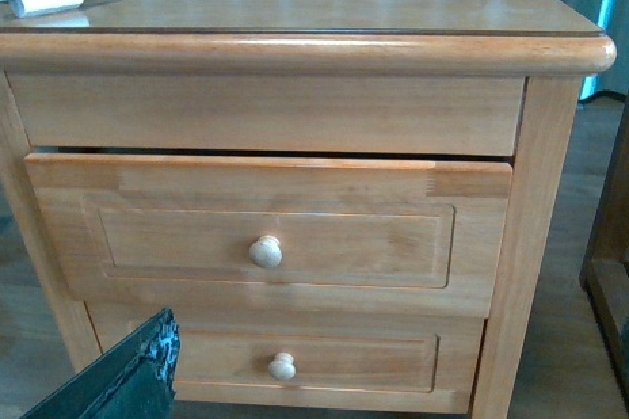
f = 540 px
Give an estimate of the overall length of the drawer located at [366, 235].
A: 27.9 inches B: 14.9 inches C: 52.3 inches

B

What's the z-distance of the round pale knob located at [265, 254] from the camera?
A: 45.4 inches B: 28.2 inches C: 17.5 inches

C

